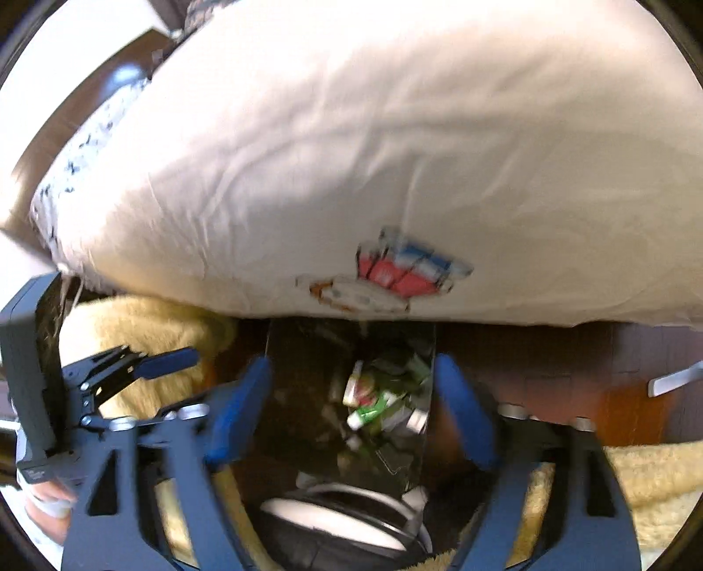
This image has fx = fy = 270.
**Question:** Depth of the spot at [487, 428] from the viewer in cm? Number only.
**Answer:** 6.7

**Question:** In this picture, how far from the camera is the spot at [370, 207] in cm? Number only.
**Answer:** 9.2

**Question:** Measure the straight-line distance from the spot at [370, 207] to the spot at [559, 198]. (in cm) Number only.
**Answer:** 6.6

